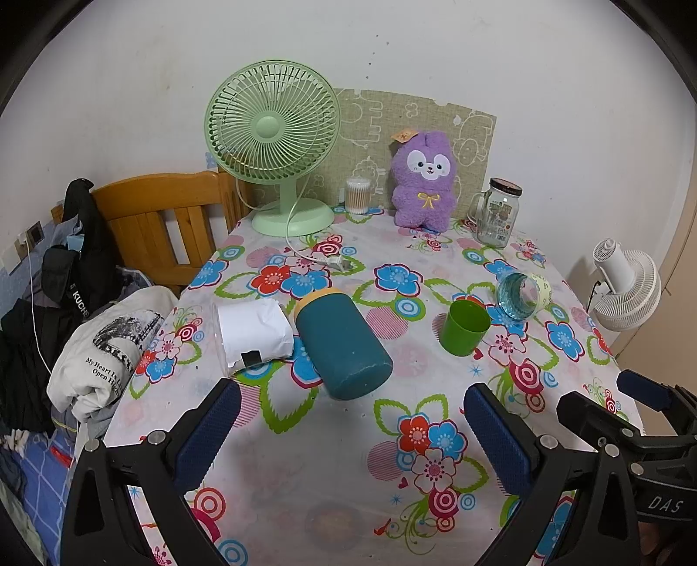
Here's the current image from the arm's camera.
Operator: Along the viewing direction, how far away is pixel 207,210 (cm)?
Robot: 61.2cm.
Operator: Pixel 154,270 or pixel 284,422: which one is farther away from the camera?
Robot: Pixel 154,270.
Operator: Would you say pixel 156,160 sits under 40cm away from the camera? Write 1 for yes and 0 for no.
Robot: 0
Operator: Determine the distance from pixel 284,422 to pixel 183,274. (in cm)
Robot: 70.4cm.
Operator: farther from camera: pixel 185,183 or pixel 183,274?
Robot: Pixel 183,274.
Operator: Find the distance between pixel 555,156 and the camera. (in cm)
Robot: 46.6cm.
